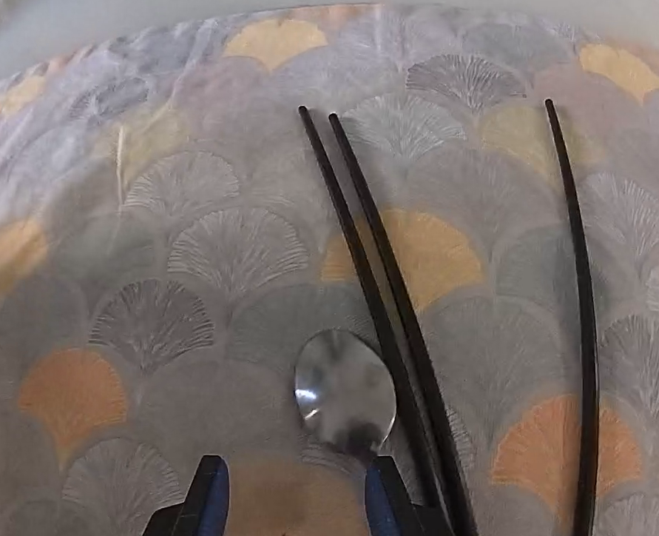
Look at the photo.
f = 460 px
the metal spoon at (345, 392) depth from viewpoint	15 cm
Euclidean the fan-patterned tablecloth at (153, 289)–point (447, 403)	12 cm
the fan-patterned tablecloth at (153, 289) z distance from camera	18 cm
point (117, 26) / the metal spoon at (345, 392) distance	31 cm
distance from camera to point (636, 284)	16 cm
distance from camera to point (498, 75)	21 cm
